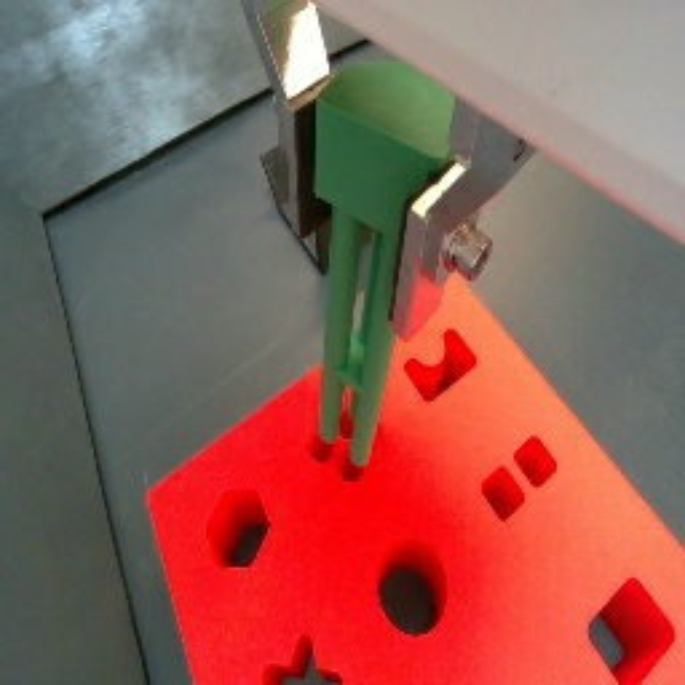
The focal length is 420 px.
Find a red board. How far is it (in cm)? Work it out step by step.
Location: (482, 482)
Endpoints: (167, 481), (624, 481)
Span in pixels = 624 - 167 = 457 px
Physical span ≈ 25.6 cm
Depth = focal length × physical span / span in pixels = 420 × 25.6 / 457 = 23.5 cm
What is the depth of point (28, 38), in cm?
41.3
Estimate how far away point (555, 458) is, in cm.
23.3
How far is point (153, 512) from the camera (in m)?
0.24
